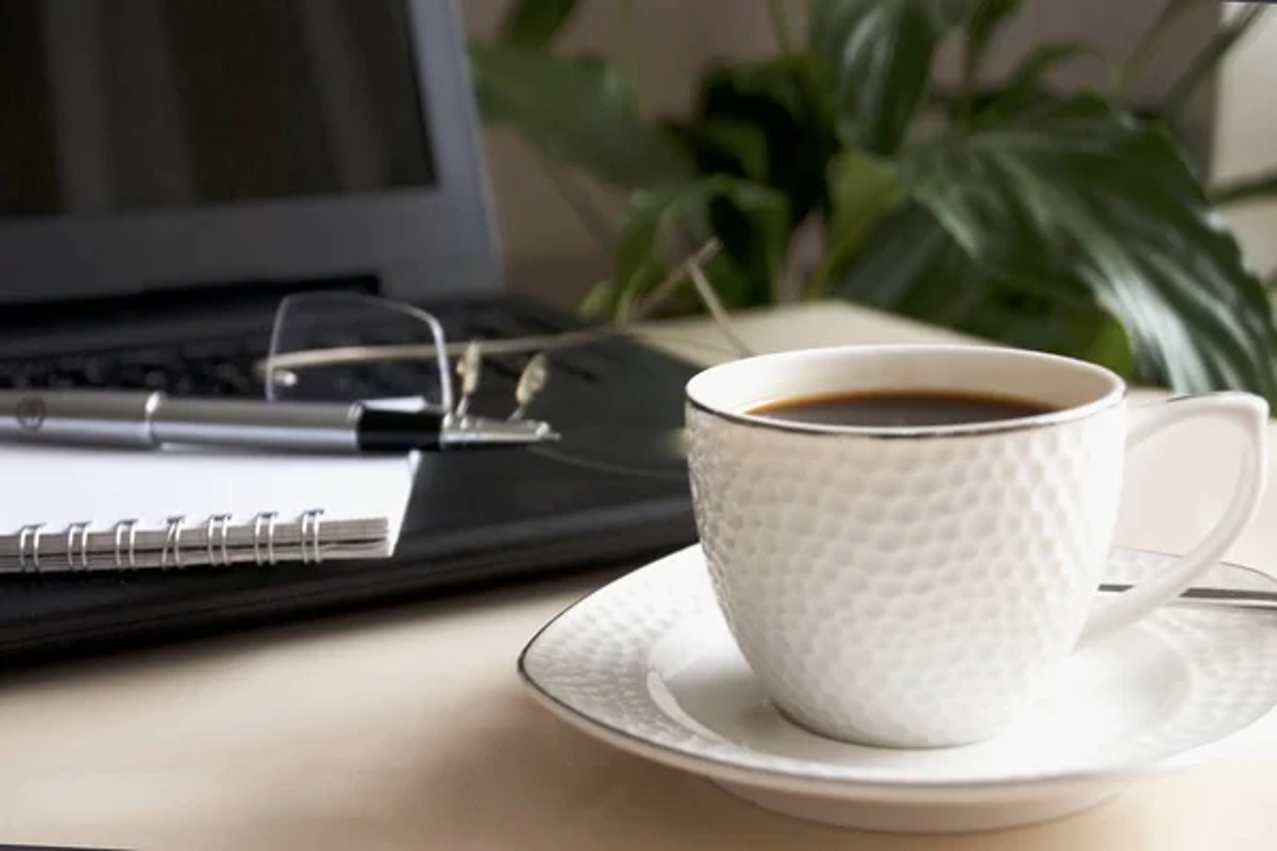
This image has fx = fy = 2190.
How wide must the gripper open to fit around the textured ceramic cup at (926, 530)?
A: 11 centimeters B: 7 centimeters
B
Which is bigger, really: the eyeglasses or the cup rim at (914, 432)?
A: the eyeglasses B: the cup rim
A
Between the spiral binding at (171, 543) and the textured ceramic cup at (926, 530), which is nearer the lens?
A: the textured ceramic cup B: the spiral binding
A
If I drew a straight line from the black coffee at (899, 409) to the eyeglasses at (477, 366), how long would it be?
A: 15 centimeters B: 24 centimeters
B
